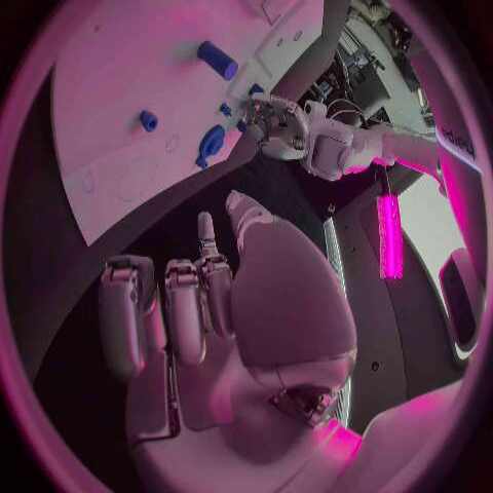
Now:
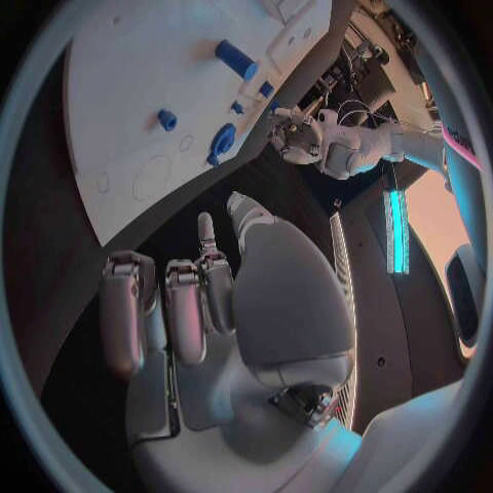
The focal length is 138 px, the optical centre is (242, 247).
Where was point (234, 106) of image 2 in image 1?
[223, 108]
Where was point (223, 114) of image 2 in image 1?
[210, 116]
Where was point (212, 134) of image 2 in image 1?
[199, 135]
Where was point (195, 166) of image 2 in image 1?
[183, 168]
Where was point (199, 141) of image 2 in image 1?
[186, 142]
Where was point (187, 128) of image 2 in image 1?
[173, 129]
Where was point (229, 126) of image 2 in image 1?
[218, 128]
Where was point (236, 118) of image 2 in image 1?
[225, 120]
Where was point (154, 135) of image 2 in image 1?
[138, 135]
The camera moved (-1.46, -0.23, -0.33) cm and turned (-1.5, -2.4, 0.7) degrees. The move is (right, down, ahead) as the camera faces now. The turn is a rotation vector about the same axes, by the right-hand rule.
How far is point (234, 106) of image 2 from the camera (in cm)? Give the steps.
Match in image 1: (223, 108)
Lens distortion: too large to triangulate
Estimated depth ≈ 18.3 cm
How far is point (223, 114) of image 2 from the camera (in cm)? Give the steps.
Match in image 1: (210, 116)
Lens distortion: too large to triangulate
Estimated depth ≈ 18.4 cm
